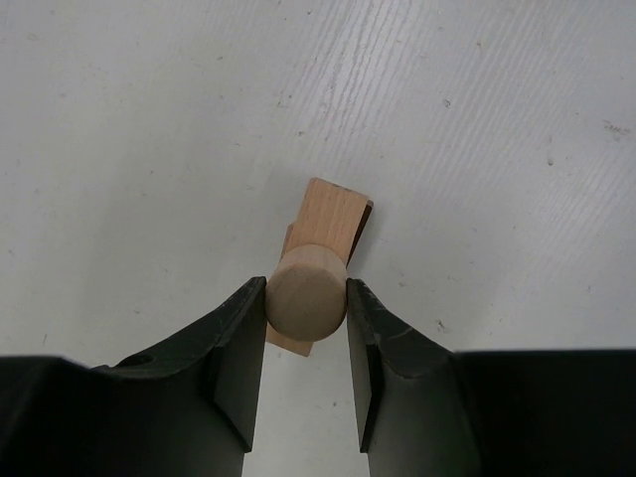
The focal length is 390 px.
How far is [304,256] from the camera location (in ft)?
0.462

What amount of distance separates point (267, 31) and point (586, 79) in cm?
17.0

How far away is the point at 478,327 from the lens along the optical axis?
0.755 feet

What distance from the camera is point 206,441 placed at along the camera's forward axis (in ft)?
0.237

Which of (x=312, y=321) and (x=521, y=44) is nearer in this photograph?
(x=312, y=321)

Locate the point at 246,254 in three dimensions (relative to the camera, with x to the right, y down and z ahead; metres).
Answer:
(-0.046, 0.007, 0.244)

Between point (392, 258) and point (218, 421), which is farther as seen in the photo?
point (392, 258)

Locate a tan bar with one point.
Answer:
(331, 214)

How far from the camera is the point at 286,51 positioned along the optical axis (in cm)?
21.6

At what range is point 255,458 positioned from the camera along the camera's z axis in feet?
0.896

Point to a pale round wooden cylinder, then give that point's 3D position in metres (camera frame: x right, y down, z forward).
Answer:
(305, 290), at (-0.005, 0.016, 0.135)

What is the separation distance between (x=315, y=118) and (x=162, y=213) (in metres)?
0.114

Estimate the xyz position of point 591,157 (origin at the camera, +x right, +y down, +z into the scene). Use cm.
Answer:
(14.3, -4.6, 20.3)

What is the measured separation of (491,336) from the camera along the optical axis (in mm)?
230

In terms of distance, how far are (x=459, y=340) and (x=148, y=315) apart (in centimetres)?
20.3

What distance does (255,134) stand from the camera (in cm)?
22.8

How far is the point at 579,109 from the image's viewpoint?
199 mm

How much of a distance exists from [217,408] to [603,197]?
0.728ft

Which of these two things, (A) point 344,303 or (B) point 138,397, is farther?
(A) point 344,303
